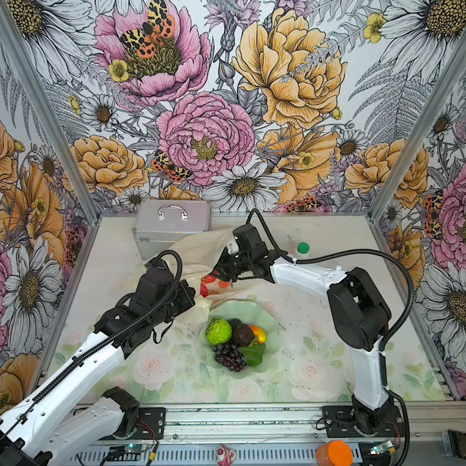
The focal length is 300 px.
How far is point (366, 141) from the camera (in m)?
1.039
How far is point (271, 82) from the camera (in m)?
0.895
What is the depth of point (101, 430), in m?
0.597
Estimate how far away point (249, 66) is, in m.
0.863
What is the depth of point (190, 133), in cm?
101.2
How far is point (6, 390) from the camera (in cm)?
76.7
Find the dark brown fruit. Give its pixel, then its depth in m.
(244, 335), 0.810 m
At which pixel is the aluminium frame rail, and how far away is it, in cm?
(432, 433), 74.1 cm
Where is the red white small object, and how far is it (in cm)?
(226, 456), 67.0 cm
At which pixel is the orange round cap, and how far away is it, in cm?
(336, 452), 62.7 cm
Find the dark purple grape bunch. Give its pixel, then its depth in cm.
(227, 354), 79.5 cm
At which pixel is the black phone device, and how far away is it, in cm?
(462, 445), 70.2 cm
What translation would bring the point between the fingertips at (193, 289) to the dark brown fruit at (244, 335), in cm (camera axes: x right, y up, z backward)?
13.6, -12.9, -2.4
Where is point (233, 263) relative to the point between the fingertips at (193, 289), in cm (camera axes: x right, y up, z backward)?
10.7, 6.8, -3.6
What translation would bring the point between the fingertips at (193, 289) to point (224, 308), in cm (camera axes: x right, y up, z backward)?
8.3, -7.7, -12.2
